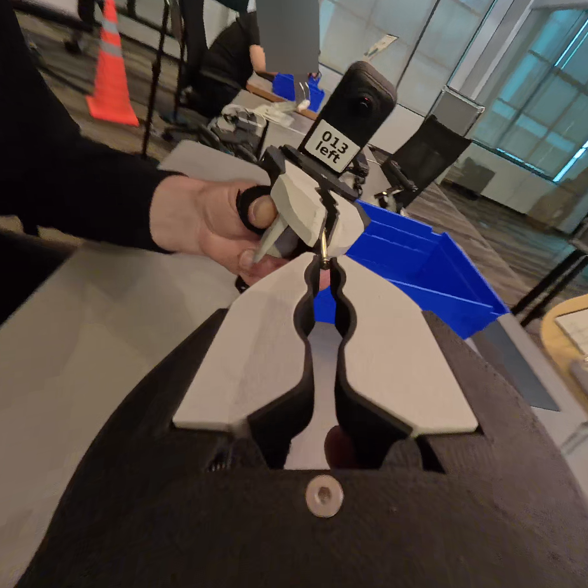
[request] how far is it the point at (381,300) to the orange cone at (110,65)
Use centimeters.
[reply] Around 290.0 centimeters.
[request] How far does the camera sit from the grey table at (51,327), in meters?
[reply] It's 0.293 meters away.
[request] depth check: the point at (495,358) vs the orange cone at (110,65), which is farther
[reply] The orange cone at (110,65) is further.
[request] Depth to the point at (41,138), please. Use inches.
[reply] Looks like 11.8 inches.
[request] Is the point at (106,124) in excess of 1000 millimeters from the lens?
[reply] yes
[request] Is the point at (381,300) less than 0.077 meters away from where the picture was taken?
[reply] no
